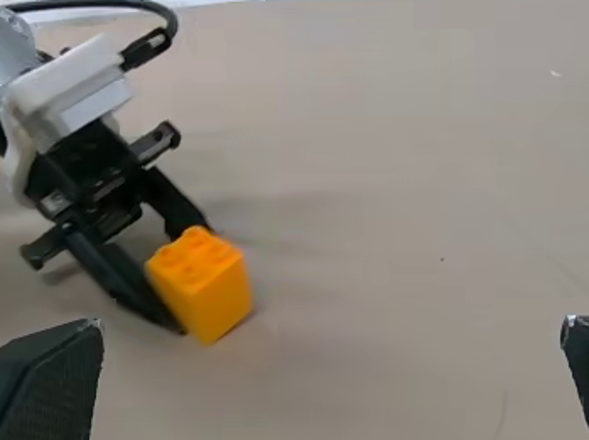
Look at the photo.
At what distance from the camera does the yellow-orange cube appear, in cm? 28.9
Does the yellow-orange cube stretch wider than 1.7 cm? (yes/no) Yes
